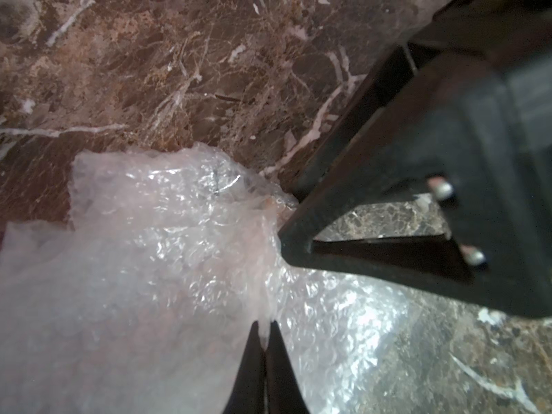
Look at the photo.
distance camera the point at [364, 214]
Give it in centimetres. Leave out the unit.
15.5
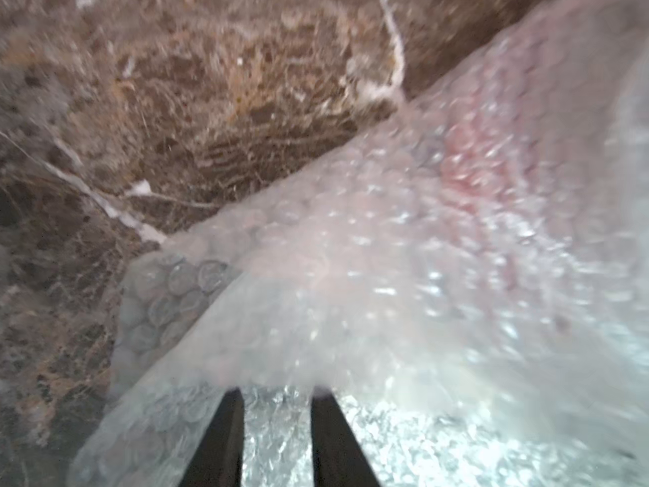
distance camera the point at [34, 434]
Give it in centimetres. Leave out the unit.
13.2
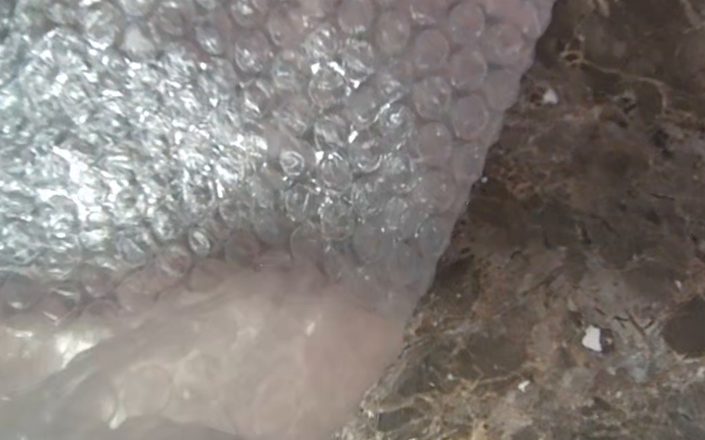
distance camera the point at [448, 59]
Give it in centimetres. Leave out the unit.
14.9
